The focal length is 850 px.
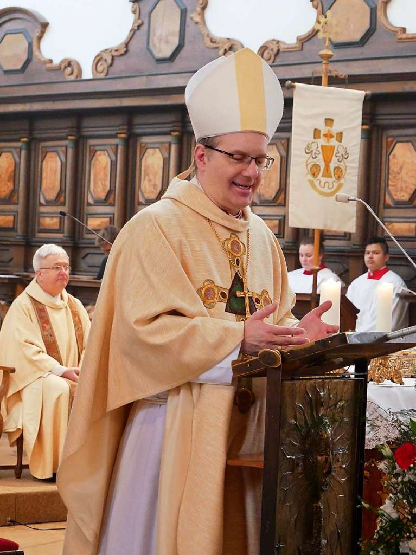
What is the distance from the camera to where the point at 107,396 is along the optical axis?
9.07 ft

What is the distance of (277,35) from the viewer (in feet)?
33.6

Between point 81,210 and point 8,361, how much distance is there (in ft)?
19.3

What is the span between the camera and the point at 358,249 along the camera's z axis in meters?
9.67

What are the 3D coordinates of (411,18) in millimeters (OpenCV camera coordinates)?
(2245, -2858, 9398)

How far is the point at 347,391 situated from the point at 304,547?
0.47m

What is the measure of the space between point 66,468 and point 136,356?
1.54 ft

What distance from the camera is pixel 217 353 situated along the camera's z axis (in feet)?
8.20

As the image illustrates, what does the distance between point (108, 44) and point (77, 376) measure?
6.57 meters

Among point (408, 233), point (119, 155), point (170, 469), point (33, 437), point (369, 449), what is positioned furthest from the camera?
point (119, 155)

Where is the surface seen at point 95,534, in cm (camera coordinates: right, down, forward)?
(-36, 82, 273)

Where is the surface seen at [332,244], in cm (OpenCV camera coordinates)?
(144, -38, 991)

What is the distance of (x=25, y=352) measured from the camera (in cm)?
598

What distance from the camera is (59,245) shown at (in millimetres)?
11547

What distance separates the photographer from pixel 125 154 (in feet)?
37.1

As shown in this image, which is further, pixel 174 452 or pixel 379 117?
pixel 379 117

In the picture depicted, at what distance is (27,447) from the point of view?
5.76 m

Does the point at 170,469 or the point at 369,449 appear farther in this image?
the point at 369,449

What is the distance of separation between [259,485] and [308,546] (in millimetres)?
353

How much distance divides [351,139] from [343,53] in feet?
10.1

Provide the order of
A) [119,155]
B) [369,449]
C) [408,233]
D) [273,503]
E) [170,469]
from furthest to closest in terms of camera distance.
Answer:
[119,155], [408,233], [369,449], [170,469], [273,503]

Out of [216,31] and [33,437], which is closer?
[33,437]

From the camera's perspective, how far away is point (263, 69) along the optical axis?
2953 millimetres
